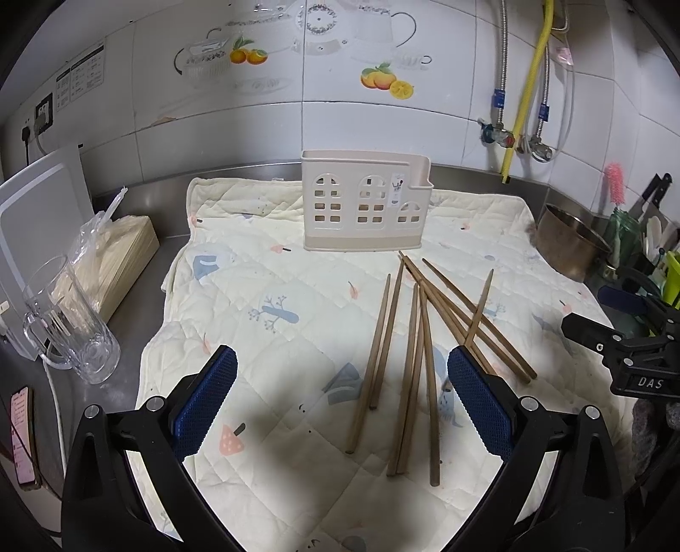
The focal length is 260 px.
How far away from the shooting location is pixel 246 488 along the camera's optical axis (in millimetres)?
139

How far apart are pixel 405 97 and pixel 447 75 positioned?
0.346ft

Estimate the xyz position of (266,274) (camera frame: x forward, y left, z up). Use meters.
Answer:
(0.345, 0.103, -0.001)

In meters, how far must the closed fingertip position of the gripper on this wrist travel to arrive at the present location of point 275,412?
0.122

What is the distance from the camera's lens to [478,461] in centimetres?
15.7

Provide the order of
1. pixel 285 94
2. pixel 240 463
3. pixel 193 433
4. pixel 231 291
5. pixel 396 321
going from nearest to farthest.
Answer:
pixel 193 433
pixel 240 463
pixel 396 321
pixel 231 291
pixel 285 94

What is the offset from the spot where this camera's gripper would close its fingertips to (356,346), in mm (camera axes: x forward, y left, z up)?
(132, -14, -39)

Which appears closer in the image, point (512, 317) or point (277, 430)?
point (277, 430)

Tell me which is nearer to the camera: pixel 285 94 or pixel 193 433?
pixel 193 433

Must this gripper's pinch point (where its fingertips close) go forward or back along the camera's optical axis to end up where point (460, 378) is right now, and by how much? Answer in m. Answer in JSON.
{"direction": "back", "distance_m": 0.036}

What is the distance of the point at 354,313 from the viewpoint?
0.983 ft

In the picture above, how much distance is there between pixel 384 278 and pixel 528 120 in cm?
50.8

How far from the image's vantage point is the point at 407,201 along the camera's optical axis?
1.197 feet

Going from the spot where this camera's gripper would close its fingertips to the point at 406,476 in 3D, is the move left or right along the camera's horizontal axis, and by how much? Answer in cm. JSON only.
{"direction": "right", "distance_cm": 5.0}

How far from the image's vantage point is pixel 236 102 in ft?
1.149

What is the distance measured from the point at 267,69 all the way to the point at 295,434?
50.2cm

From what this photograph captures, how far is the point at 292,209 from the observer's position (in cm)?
44.2

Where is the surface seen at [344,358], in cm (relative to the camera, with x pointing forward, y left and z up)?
(25.0, -0.2, -8.3)

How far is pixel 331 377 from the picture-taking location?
0.760ft

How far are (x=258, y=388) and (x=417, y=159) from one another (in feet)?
1.267

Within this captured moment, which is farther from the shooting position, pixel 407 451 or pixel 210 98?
pixel 210 98

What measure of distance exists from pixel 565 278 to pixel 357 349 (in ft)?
1.445

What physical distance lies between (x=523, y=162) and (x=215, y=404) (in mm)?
724

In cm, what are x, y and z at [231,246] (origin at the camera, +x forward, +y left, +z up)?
(38.5, 17.5, 4.4)

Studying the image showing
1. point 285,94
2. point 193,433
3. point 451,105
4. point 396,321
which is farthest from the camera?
point 451,105

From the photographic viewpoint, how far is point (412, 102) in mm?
396

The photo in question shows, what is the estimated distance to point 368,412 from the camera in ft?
0.666
